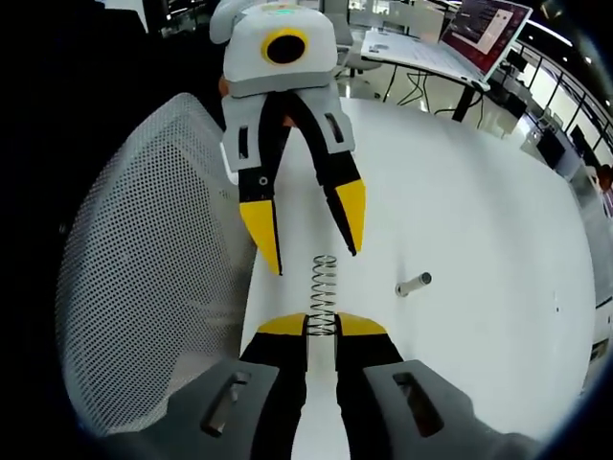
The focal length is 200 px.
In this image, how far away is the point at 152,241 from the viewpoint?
0.453ft

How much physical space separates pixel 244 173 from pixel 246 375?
10.9cm

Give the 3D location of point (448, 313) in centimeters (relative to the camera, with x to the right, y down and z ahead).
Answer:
(16.1, 10.4, 18.9)

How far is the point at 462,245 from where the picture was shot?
0.754ft

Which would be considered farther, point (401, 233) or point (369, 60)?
point (369, 60)

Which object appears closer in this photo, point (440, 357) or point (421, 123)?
point (440, 357)

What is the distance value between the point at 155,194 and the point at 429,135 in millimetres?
461

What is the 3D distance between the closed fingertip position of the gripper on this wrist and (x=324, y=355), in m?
0.086

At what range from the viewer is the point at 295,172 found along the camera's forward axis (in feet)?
0.952

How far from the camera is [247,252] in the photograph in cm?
24.6

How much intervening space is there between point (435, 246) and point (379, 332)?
7.80 inches

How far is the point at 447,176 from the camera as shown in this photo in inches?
11.37

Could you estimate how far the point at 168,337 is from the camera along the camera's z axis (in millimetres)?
137

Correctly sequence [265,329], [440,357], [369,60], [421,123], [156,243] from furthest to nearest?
[421,123] > [369,60] > [440,357] > [156,243] > [265,329]

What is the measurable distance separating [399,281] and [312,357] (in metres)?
0.127

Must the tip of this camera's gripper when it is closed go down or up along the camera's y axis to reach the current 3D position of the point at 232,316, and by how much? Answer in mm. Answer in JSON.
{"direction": "down", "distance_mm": 45}

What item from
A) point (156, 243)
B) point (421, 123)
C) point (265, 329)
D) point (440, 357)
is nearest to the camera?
point (265, 329)

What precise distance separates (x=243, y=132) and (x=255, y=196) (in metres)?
0.048

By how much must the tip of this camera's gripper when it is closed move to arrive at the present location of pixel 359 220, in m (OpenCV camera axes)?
(0.026, -0.066, 0.006)

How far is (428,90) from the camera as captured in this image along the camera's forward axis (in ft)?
6.630

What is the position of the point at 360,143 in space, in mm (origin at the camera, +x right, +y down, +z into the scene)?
(79, -144, 321)

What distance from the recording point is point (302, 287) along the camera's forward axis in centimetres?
21.2

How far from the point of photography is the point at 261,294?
0.209 m

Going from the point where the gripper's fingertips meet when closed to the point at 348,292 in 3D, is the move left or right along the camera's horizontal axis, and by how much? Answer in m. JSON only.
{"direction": "right", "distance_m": 0.032}

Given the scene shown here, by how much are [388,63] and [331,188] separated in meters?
0.322

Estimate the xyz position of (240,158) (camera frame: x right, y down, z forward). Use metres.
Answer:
(-0.048, -0.045, 0.121)

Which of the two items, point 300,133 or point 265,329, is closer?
point 265,329
